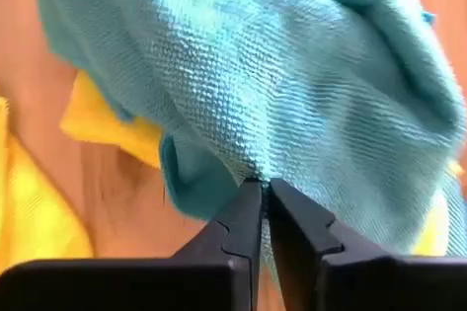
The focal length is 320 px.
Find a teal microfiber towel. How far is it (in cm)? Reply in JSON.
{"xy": [288, 77], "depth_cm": 11.3}
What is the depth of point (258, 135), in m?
0.106
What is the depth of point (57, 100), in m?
0.197
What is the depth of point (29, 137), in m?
0.195
